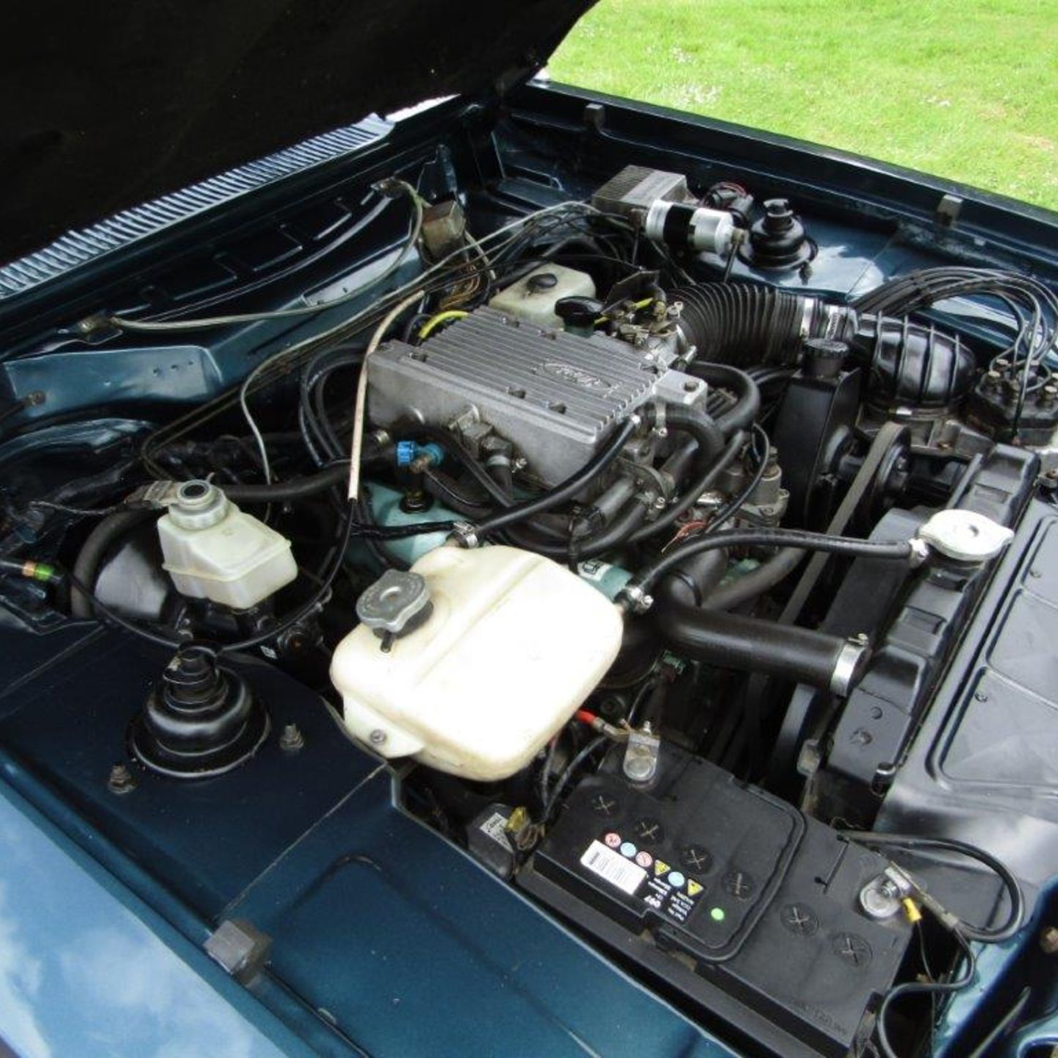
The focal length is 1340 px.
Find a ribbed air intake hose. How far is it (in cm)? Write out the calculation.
Pixel: (807, 317)
Edges: (671, 300), (973, 375)
Size in pixels = sqrt((973 - 671)**2 + (375 - 300)**2) = 311 px
Actual size ~ 34.4 cm
Depth = focal length * actual size / size in pixels = 1340 * 34.4 / 311 = 148.2 cm
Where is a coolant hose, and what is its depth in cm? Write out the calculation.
Pixel: (773, 541)
Edges: (638, 571), (909, 541)
Size in pixels = sqrt((909 - 638)**2 + (571 - 541)**2) = 273 px
Actual size ~ 24.3 cm
Depth = focal length * actual size / size in pixels = 1340 * 24.3 / 273 = 119.3 cm
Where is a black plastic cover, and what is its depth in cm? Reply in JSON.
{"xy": [1047, 699], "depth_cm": 113.1}
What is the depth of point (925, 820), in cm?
106.0
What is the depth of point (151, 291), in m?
1.407
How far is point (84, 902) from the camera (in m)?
0.968
